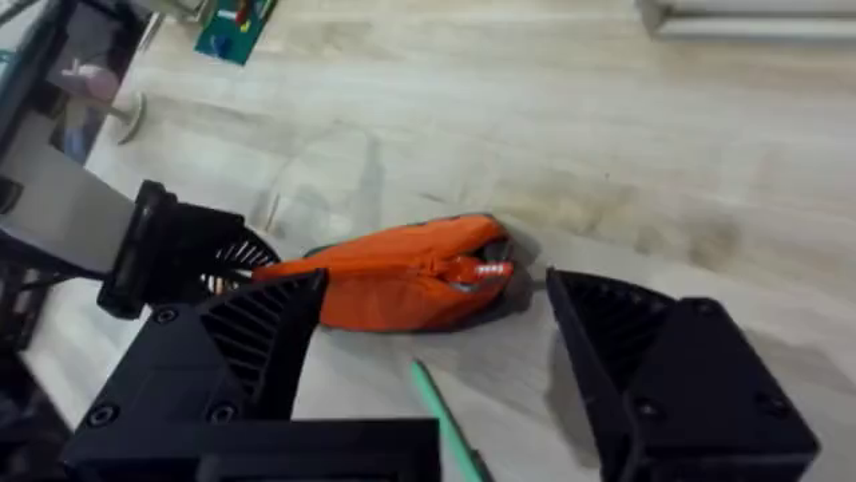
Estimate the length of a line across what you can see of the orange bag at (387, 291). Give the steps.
Real span ≈ 7.6 cm
Endpoints: (376, 234), (395, 331)
Span in the image = √((395 − 376)² + (331 − 234)²) = 99 px
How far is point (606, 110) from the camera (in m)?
0.38
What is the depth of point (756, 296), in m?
0.30
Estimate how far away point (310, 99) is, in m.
0.59
